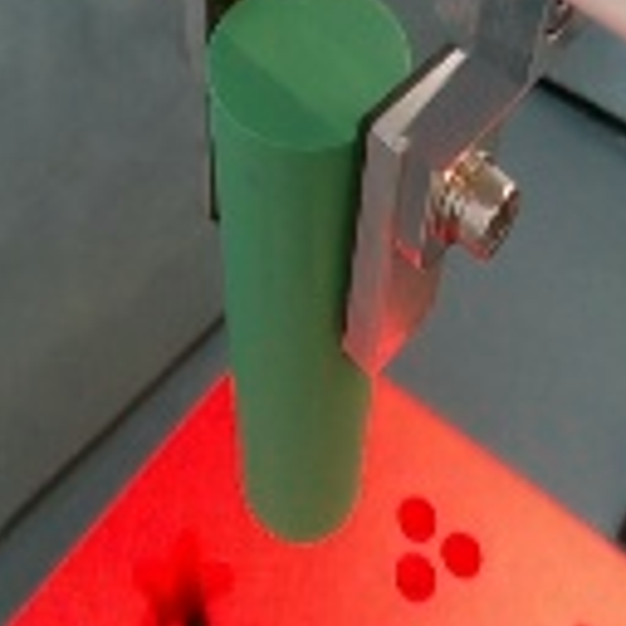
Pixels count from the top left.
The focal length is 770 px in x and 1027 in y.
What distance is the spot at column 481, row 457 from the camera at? 318 mm
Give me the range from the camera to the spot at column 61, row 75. 374 mm
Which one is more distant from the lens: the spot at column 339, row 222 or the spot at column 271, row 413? the spot at column 271, row 413
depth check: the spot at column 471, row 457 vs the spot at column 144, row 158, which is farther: the spot at column 144, row 158
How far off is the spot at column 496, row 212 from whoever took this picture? 113 mm
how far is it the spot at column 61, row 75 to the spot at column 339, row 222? 287 mm
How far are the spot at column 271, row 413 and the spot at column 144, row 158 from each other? 262 mm
